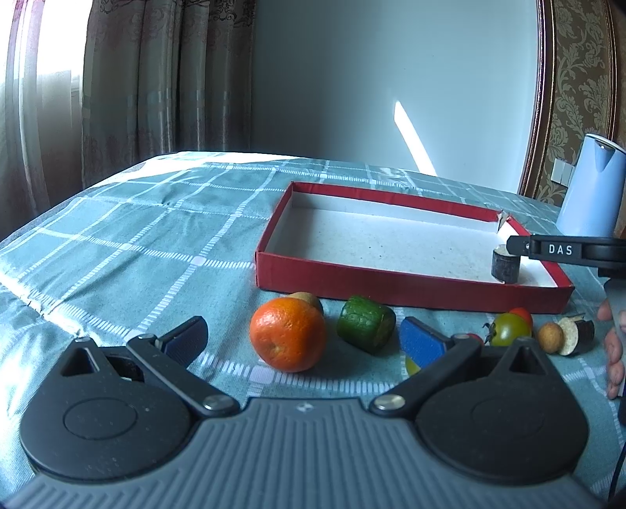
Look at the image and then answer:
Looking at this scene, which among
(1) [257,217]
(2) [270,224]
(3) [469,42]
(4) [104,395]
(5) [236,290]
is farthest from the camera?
(3) [469,42]

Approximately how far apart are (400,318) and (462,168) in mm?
1046

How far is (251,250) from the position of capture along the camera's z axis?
27.6 centimetres

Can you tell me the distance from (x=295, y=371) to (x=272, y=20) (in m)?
1.413

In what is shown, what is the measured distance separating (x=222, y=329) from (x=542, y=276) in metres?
0.338

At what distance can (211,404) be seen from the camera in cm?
5.9

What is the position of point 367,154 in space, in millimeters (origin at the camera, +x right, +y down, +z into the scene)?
(261, -390, 1165)

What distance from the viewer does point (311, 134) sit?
3.987ft

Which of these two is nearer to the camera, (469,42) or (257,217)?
(257,217)

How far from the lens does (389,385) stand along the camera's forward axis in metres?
0.153

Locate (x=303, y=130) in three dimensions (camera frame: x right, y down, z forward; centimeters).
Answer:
(-0.9, -51.8, 122.0)

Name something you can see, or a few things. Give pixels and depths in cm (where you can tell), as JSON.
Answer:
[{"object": "shallow red tray", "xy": [391, 288], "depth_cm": 21.0}, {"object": "small tan fruit", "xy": [550, 337]}, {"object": "kiwi", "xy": [309, 300]}, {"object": "yellow fruit", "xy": [412, 365]}, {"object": "green-and-red tomato", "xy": [509, 329], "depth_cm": 16.4}]

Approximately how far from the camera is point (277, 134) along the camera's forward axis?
126.7 cm

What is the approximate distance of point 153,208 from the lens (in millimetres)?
344

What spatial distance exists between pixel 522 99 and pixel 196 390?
1.272m

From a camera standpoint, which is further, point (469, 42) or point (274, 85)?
point (274, 85)

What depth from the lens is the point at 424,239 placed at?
1.067 feet

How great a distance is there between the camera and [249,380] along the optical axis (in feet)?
0.500
